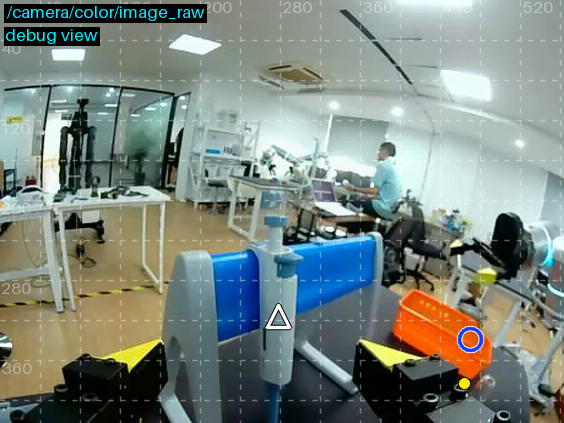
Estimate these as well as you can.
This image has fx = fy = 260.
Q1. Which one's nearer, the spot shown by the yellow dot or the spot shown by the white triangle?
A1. The spot shown by the white triangle.

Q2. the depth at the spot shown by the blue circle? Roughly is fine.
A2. ~0.5 meters.

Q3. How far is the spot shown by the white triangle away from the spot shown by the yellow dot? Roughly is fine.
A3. ~0.6 meters.

